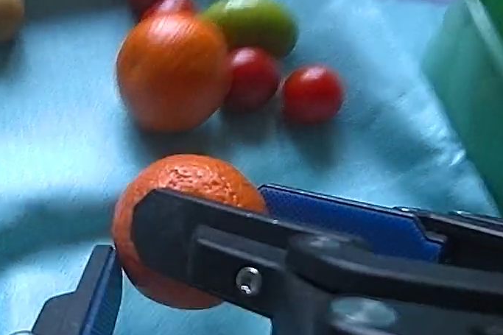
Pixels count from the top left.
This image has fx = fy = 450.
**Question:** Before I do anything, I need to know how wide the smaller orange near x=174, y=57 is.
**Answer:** 4.2 cm

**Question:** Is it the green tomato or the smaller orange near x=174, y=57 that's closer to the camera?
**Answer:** the smaller orange

